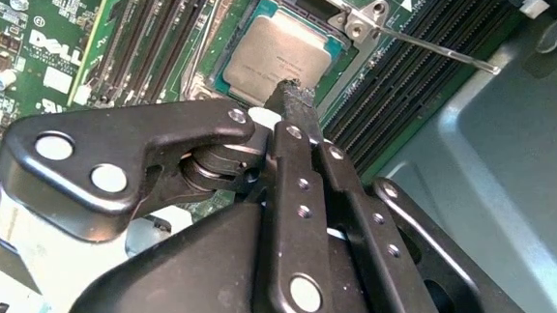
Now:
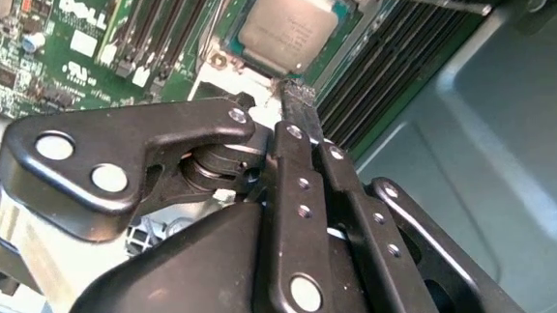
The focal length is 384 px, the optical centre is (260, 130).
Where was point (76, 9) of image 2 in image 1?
[48, 44]
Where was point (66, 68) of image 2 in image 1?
[40, 105]
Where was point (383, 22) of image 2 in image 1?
[380, 59]
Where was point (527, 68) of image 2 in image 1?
[538, 116]
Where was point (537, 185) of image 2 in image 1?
[552, 260]
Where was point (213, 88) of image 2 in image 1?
hidden
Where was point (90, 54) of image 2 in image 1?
[65, 91]
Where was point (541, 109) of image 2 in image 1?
[554, 167]
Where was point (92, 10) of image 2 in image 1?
[65, 46]
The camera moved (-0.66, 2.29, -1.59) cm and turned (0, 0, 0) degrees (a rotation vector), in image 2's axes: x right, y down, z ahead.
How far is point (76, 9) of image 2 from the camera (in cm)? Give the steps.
Same point in image 1: (48, 44)
Lens distortion: small
Corrected for the turn = (48, 44) rotated by (0, 0, 0) degrees = (48, 44)
Shift in y = 44 - 9 = 35 px
Pixels from centre = 44 - 130 = -86 px
Depth = (focal length * move down - pixels from centre * move ahead) / shift = (384 * 2.29 - (-86) * (-1.59)) / 35 = (879.36 - 136.74) / 35 = 742.62 / 35 = 21.2 cm
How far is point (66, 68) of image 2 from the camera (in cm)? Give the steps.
Same point in image 1: (40, 105)
Lens distortion: small
Corrected for the turn = (40, 105) rotated by (0, 0, 0) degrees = (40, 105)
Shift in y = 105 - 68 = 37 px
Pixels from centre = 105 - 130 = -25 px
Depth = (focal length * move down - pixels from centre * move ahead) / shift = (384 * 2.29 - (-25) * (-1.59)) / 37 = (879.36 - 39.75) / 37 = 839.61 / 37 = 22.7 cm
